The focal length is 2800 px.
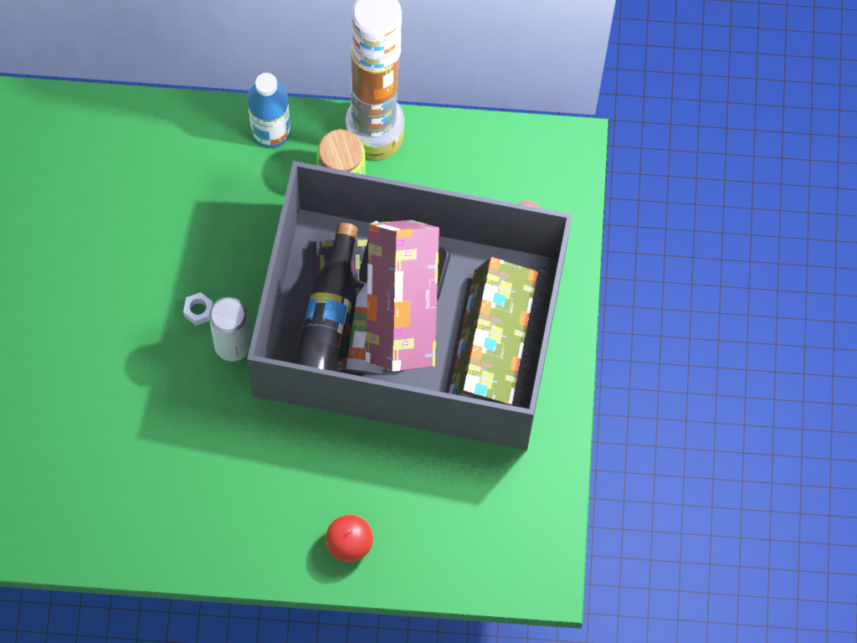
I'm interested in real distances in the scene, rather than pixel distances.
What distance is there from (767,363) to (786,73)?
0.537 m

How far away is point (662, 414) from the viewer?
4.684 m

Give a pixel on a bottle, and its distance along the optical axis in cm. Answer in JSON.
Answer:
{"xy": [330, 306], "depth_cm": 395.3}

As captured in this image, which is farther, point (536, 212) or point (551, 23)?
point (551, 23)

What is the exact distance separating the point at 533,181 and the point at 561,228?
0.176 meters

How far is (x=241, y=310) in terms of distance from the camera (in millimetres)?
3908

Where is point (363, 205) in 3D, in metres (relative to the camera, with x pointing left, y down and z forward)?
(0.093, -0.167, 4.033)

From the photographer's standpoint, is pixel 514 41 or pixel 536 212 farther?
pixel 514 41

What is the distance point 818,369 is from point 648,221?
0.385 m

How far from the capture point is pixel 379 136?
406.6 centimetres

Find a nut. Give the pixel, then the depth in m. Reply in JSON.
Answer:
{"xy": [196, 300], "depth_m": 4.041}

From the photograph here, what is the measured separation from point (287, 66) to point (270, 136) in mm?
691

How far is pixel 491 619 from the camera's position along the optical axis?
3.920m

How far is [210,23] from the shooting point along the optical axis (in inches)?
181.86

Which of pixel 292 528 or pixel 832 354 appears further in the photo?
pixel 832 354

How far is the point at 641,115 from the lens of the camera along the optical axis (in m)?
4.861

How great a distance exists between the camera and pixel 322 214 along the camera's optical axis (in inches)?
161.28

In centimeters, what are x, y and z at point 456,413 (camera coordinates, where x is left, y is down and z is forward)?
(-3.9, 12.7, 388.9)

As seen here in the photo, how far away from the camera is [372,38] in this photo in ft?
12.249
